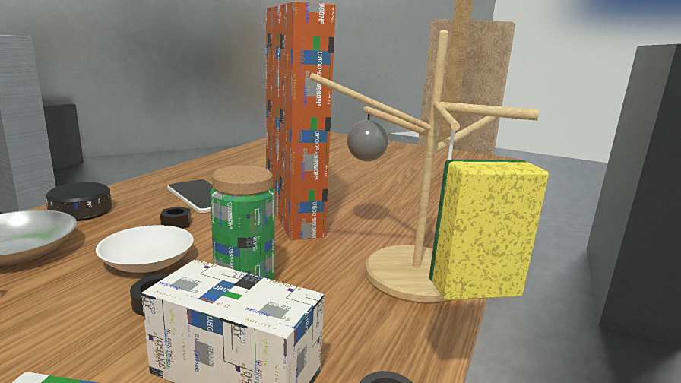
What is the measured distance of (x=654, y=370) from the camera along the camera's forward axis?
1.466 m

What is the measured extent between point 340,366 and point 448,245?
15.1cm

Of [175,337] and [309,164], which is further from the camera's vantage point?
[309,164]

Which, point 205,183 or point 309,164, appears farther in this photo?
point 205,183

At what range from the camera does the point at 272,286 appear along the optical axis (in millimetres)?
364

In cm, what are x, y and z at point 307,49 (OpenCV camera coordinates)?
(-4.0, -17.3, 55.0)

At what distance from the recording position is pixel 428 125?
48.6cm

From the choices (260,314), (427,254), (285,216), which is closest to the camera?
(260,314)

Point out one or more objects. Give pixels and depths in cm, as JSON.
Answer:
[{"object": "ball", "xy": [367, 140], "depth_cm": 58.3}, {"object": "can", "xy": [80, 200], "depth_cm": 64.2}, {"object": "sponge", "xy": [486, 227], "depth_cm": 32.1}, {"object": "box", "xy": [299, 113], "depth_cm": 57.3}]

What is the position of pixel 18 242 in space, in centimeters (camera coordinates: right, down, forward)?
(-40.8, 6.5, 57.0)

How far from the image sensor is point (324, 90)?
0.573m

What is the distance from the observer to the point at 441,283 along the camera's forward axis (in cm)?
34.0

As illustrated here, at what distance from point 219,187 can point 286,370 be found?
20.3 cm

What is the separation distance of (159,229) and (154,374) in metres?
0.255

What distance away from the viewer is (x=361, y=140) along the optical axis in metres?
0.585

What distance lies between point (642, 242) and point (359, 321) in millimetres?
1491

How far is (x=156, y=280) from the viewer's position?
0.477 metres

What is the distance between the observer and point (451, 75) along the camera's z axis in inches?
103.77
